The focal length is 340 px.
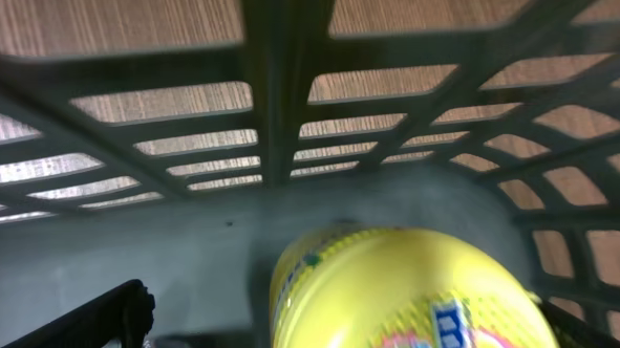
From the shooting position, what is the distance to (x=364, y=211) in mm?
153

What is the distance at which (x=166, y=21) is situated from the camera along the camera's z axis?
17.9 centimetres

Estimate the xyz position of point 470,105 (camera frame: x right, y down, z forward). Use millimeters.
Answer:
(37, -16, 78)

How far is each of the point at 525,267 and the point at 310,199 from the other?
9.7 centimetres

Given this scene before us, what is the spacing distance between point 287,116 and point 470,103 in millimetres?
41

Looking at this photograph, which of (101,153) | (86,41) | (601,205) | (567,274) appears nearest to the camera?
(101,153)

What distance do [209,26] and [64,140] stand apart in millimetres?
139

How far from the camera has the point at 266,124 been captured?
7.4cm

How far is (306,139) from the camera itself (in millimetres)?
89

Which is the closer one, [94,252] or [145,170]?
[145,170]

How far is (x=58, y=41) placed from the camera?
0.565 feet

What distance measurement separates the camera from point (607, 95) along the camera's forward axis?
0.243 ft

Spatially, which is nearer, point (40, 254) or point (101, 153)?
point (101, 153)

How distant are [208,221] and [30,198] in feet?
0.20

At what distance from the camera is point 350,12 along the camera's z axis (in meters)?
0.19

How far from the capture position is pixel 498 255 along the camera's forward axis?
14.4 centimetres

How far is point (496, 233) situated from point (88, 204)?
0.16 meters

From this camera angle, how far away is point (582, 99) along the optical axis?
0.253 feet

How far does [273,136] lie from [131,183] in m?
0.05

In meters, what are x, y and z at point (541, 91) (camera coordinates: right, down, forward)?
(0.054, -0.019, 0.076)

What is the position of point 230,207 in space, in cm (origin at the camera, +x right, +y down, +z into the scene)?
(-3.3, 1.4, 14.4)

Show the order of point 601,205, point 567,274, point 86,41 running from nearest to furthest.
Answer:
1. point 601,205
2. point 567,274
3. point 86,41

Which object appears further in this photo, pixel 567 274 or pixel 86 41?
pixel 86 41
